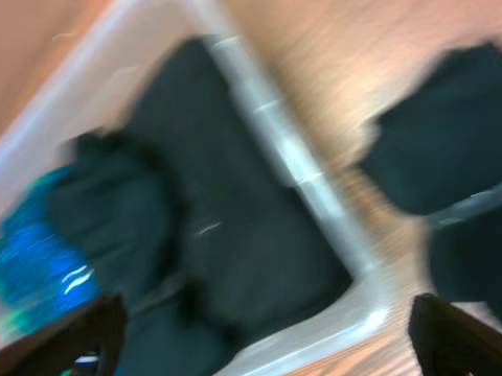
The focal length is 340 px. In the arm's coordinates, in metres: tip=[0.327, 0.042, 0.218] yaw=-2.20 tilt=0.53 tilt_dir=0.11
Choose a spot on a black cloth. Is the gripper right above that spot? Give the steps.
Black cloth: pixel (477, 131)
Going straight down, the gripper lands at: (336, 240)
Gap right in the picture ≈ 0.087 m
Gap up in the picture ≈ 0.072 m
Picture right, in the arm's axes = (cos(yaw), sin(yaw)) = (cos(-2.20), sin(-2.20)) = (-0.589, -0.808)
Picture up, in the arm's axes = (-sin(yaw), cos(yaw)) = (0.808, -0.589)
Move = gap right × picture right + gap up × picture up = 0.087 × (-0.589, -0.808) + 0.072 × (0.808, -0.589) = (0.007, -0.113) m
Target = tip + move = (0.327, 0.042) + (0.007, -0.113) = (0.334, -0.071) m
Length of the move = √(0.007² + (-0.113)²) = 0.113 m
Lined up (within 0.02 m)? 0.113 ≥ 0.02, so no
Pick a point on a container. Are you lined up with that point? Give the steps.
Container: pixel (85, 95)
Going straight down, the gripper lands at: (336, 240)
Gap right in the picture ≈ -0.225 m
Gap up in the picture ≈ 0.105 m
Picture right, in the arm's axes = (cos(yaw), sin(yaw)) = (cos(-2.20), sin(-2.20)) = (-0.589, -0.808)
Picture up, in the arm's axes = (-sin(yaw), cos(yaw)) = (0.808, -0.589)
Move = gap right × picture right + gap up × picture up = -0.225 × (-0.589, -0.808) + 0.105 × (0.808, -0.589) = (0.217, 0.120) m
Target = tip + move = (0.327, 0.042) + (0.217, 0.120) = (0.544, 0.162) m
Length of the move = √(0.217² + 0.120²) = 0.248 m
Lined up (within 0.02 m)? 0.248 ≥ 0.02, so no
